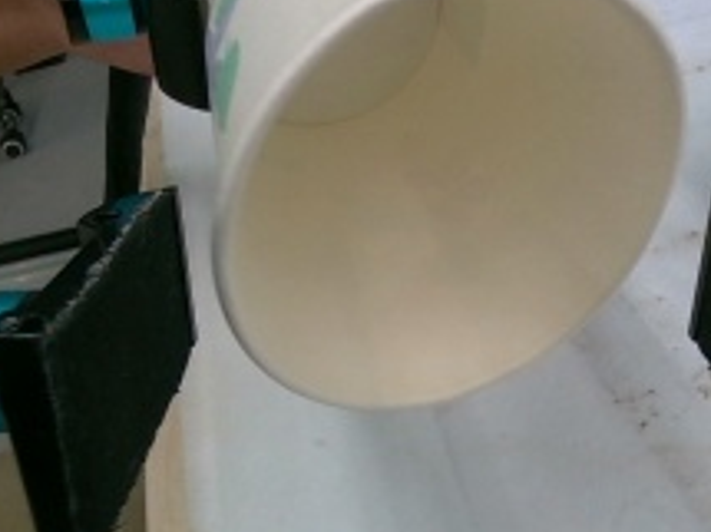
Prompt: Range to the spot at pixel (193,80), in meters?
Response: Estimated at 0.142 meters.

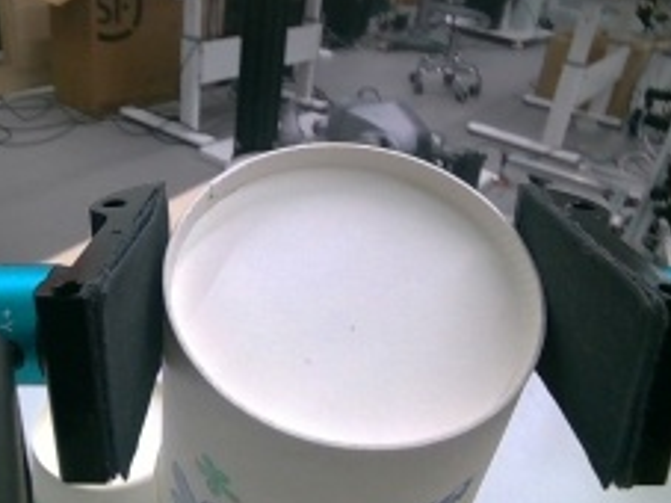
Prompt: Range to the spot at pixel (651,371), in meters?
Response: Estimated at 0.076 meters.

